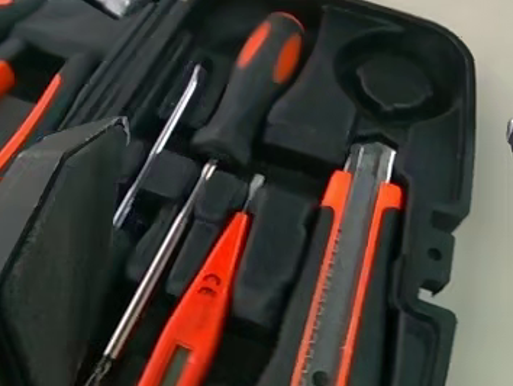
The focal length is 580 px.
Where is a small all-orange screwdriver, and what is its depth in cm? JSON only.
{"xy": [190, 322], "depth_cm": 17.9}
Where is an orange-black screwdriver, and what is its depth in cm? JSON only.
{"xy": [245, 86], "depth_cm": 24.0}
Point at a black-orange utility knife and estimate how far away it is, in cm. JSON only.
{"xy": [342, 253], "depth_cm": 19.4}
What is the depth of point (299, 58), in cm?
26.2
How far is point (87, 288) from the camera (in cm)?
8.0
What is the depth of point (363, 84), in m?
0.255
